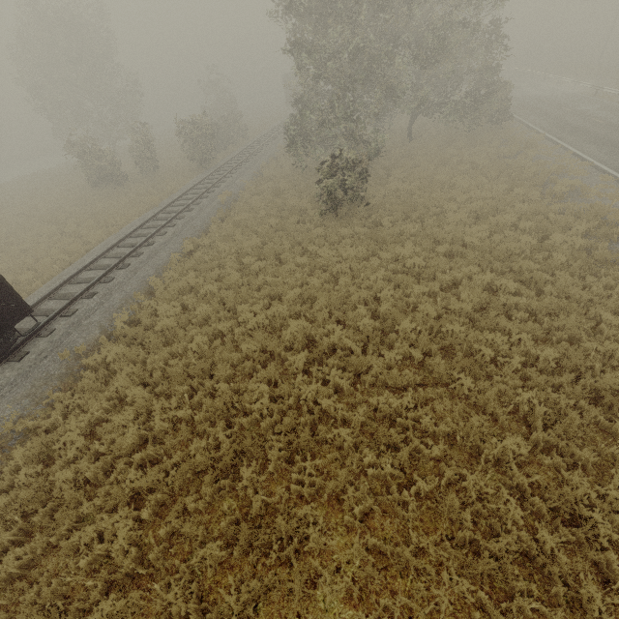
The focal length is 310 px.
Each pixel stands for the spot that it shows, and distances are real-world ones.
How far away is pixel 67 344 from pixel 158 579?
7.74 m

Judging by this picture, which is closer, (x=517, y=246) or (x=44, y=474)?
(x=44, y=474)

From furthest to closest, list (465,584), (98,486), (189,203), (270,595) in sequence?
(189,203) → (98,486) → (270,595) → (465,584)

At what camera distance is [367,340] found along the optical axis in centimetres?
846

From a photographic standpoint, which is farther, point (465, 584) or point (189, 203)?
point (189, 203)

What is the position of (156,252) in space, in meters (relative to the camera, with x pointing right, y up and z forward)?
(-7.11, 2.63, 14.36)

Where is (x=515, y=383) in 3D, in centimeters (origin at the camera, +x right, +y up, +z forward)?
(463, -166, 694)

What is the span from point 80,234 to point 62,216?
494 cm

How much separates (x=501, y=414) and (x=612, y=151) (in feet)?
63.7

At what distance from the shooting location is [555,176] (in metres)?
15.1

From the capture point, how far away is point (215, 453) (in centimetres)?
691

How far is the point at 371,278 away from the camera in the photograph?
10805 mm

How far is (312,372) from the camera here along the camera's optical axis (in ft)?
27.2

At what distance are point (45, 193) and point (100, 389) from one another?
2989cm

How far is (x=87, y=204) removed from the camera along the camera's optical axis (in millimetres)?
24281

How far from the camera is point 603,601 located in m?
4.35

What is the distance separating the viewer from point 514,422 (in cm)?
646

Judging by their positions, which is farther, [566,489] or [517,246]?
[517,246]

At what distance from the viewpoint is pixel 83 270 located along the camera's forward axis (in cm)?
1350

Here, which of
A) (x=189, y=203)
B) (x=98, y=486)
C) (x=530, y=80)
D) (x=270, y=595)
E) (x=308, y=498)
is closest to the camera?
(x=270, y=595)

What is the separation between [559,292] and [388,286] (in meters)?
4.86

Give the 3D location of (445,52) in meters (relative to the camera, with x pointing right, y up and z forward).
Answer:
(7.77, 14.68, 17.69)
